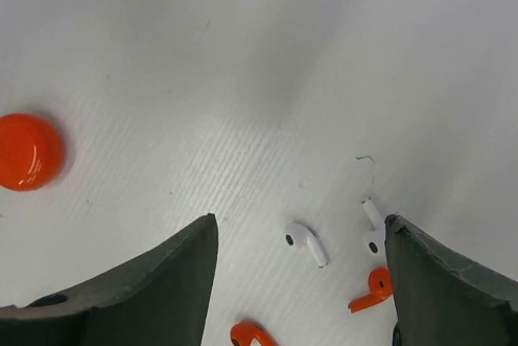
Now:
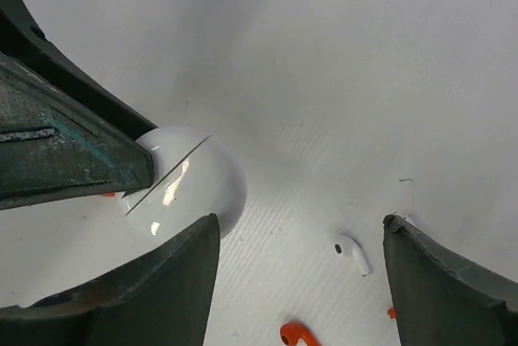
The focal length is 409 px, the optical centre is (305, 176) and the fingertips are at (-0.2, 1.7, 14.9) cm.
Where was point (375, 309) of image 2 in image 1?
[335, 303]
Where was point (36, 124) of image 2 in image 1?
out of view
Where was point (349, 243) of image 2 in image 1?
[302, 232]
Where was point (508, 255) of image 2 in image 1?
[476, 237]
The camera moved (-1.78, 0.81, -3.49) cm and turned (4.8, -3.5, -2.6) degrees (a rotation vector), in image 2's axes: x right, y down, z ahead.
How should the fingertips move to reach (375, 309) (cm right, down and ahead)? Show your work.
Same point in image 1: (335, 303)
Lens distortion: small
With the camera's turn undone = (335, 303) rotated by (-4.8, 3.5, 2.6) degrees = (355, 344)
Shift in y = 344 - 309 = 35 px
Pixels from centre = 344 - 176 = 168 px
Depth = (focal length × move down - pixels from centre × move ahead) / shift = (409 × 0.81 - 168 × (-3.49)) / 35 = (331.29 - (-586.32)) / 35 = 917.61 / 35 = 26.2 cm
Right of the camera = (x - centre x) × depth / focal length = (375 - 305) × 26.2 / 409 = 4.5 cm
Down from the camera = (y - centre y) × depth / focal length = (309 - 176) × 26.2 / 409 = 8.5 cm
From the fingertips = (right, down, depth) - fingertips = (4.5, 8.5, 26.2) - (-0.2, 1.7, 14.9) = (4.7, 6.8, 11.3) cm
Between the fingers? no
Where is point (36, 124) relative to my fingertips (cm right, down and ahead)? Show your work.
Same point in image 1: out of view, so can't triangulate
Estimated depth ≈ 13.6 cm
Right of the camera ≈ -9.1 cm
Down from the camera ≈ -1.8 cm
From the fingertips = (right, down, depth) - fingertips = (-9.1, -1.8, 13.6) - (-0.2, 1.7, 14.9) = (-8.9, -3.5, -1.3) cm
Between the fingers? no
